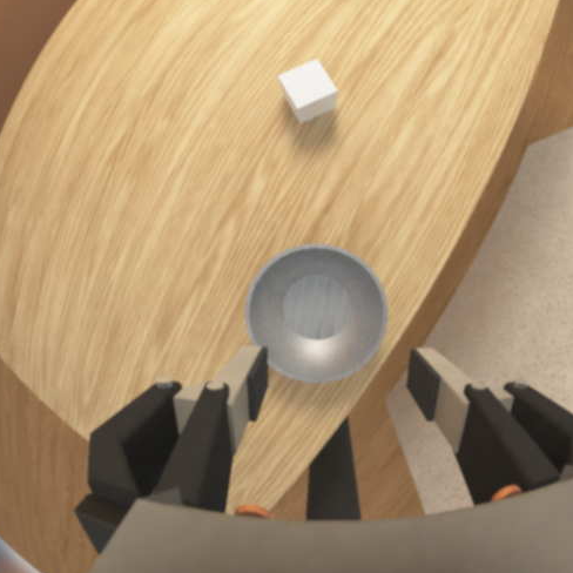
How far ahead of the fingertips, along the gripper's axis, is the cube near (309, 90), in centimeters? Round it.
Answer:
9 cm
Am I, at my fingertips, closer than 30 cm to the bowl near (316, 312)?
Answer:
yes
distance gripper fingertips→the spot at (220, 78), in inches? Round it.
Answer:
10 in
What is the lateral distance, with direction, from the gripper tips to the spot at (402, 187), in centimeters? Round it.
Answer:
right 6 cm
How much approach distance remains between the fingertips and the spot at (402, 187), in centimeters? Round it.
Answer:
13 cm
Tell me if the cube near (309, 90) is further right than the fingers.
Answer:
no
